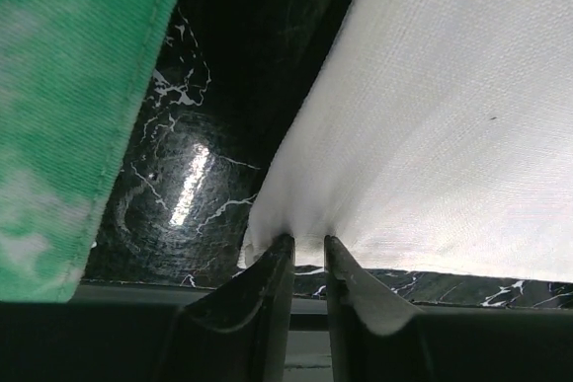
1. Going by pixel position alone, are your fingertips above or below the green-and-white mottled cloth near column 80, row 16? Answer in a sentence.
The fingertips appear below the green-and-white mottled cloth near column 80, row 16 in the photo.
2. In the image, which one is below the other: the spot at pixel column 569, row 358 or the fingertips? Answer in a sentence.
In the image, the spot at pixel column 569, row 358 is below the fingertips.
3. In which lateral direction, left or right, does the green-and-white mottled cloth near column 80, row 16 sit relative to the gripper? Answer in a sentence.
The green-and-white mottled cloth is positioned to the gripper's left.
